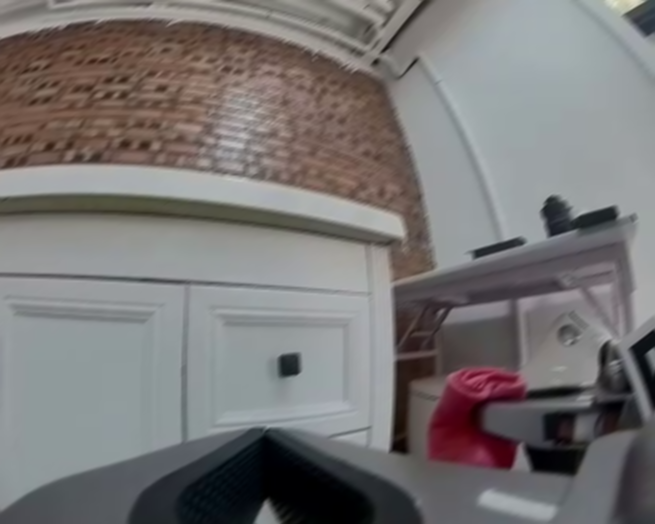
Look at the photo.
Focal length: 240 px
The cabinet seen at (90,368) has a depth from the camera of 176mm.
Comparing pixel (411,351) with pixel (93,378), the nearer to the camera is pixel (93,378).
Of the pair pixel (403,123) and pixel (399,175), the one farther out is pixel (403,123).
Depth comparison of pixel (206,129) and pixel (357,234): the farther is pixel (206,129).
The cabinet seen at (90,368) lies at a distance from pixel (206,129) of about 999mm.
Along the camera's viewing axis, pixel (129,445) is 169mm out.
